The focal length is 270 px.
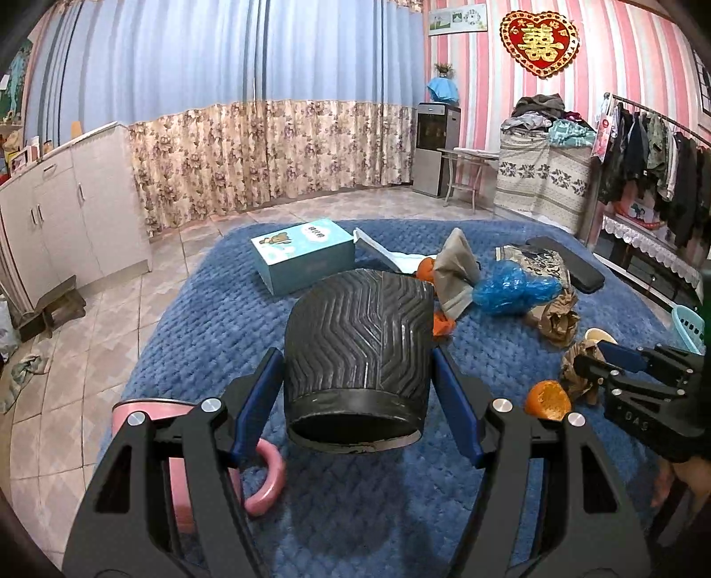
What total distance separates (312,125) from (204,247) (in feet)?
4.754

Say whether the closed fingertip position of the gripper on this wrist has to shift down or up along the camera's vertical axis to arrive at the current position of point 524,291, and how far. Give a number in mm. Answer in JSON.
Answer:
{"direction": "up", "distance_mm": 27}

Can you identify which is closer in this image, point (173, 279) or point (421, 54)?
point (173, 279)

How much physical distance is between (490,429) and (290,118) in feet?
8.286

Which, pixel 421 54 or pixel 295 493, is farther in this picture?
pixel 421 54

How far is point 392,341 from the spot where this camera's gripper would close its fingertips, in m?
0.034

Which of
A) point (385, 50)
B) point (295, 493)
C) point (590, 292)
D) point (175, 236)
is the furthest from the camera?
point (385, 50)

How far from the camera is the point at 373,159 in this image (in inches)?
105.79

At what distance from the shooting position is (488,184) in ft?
7.547

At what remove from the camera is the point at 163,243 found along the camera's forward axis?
1.697 meters

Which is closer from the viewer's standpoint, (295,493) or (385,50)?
(295,493)

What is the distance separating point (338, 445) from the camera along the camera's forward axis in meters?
0.111

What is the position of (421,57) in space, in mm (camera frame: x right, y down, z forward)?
(769, -2618, 2314)

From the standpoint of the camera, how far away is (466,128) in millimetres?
2440

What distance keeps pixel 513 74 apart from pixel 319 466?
3074mm

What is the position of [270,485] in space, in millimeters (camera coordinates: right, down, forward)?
(-50, 120, 124)

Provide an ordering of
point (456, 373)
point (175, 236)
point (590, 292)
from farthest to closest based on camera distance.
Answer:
point (175, 236)
point (590, 292)
point (456, 373)

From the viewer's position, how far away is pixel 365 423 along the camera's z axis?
11.0 cm

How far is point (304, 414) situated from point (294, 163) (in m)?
2.519

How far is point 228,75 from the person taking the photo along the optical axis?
1509 millimetres

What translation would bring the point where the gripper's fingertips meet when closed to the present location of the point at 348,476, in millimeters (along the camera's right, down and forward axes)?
(-4, 87, 12)

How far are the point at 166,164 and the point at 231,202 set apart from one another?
66.5cm

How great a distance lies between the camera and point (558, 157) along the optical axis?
4.765ft

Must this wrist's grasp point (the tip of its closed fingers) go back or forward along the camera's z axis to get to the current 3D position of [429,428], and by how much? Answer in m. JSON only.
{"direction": "forward", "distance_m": 0.040}

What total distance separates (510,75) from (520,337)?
2.896m

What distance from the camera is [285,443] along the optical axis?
0.159 meters

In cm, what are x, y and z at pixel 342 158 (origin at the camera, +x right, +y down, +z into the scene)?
(-12.2, -122.5, 252.6)
